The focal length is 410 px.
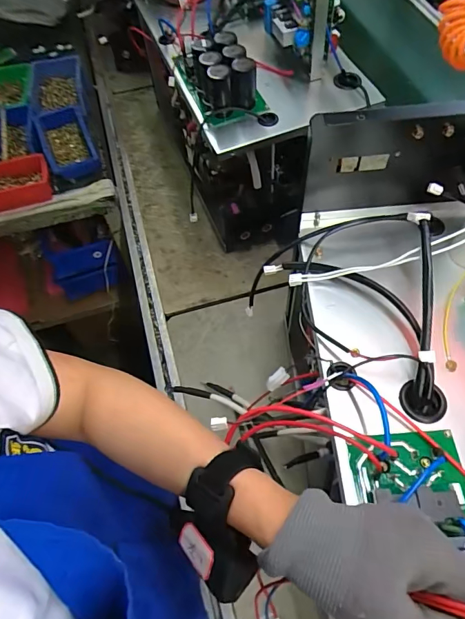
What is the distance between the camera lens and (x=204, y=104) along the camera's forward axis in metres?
0.610

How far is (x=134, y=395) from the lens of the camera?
0.328 metres

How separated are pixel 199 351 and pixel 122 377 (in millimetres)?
362

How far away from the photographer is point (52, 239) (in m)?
1.041

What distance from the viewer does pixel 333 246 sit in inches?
19.50

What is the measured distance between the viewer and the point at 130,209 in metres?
0.880

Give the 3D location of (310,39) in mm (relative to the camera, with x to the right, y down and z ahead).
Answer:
(113, -389, 588)

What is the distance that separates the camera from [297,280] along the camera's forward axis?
18.00 inches

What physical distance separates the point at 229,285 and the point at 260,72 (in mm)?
356

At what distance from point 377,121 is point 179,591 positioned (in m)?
0.506

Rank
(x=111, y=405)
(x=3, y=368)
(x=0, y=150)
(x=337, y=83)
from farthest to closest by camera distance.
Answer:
(x=0, y=150) > (x=337, y=83) > (x=111, y=405) > (x=3, y=368)

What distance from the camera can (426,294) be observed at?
1.275 ft

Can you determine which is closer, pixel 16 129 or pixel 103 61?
pixel 16 129

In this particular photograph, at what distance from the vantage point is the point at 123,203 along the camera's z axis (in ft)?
2.891

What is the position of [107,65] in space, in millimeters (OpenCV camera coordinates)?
(-338, -661, 1106)

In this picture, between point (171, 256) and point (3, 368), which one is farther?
point (171, 256)

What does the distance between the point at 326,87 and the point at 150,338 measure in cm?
50.0

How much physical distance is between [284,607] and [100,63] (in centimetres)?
127.9

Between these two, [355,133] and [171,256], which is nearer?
[355,133]

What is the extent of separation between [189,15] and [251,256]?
0.432 meters

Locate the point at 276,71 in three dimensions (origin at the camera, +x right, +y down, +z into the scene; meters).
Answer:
(0.069, -0.372, 0.637)

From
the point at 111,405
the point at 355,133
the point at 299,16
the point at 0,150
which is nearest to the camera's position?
the point at 111,405

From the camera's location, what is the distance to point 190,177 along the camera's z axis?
88.1cm
